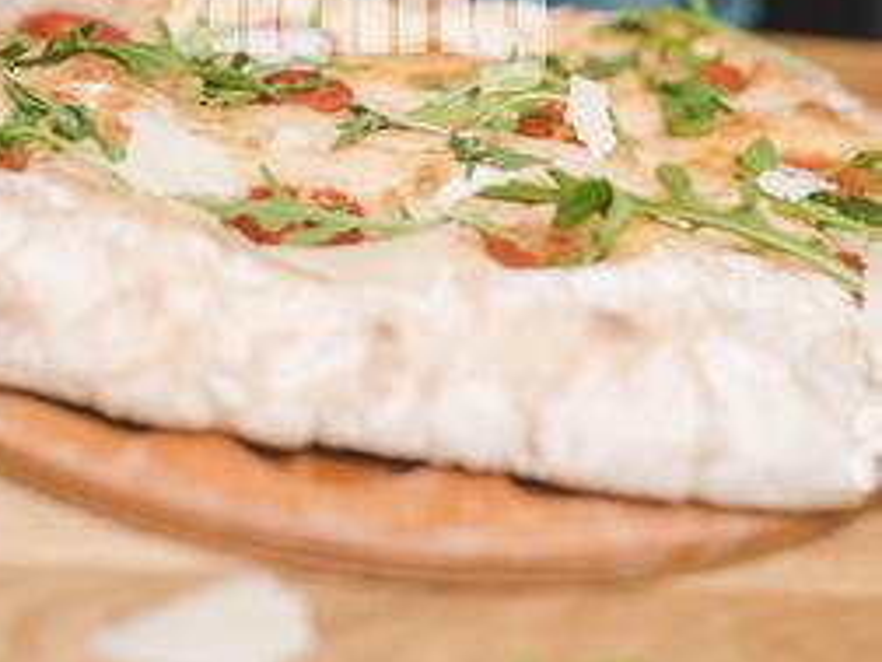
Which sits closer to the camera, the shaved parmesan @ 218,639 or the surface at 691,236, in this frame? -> the shaved parmesan @ 218,639
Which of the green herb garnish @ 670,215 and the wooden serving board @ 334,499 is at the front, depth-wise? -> the wooden serving board
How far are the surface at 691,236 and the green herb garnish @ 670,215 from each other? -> approximately 1.1 cm
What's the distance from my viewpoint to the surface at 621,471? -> approximately 84.2 cm
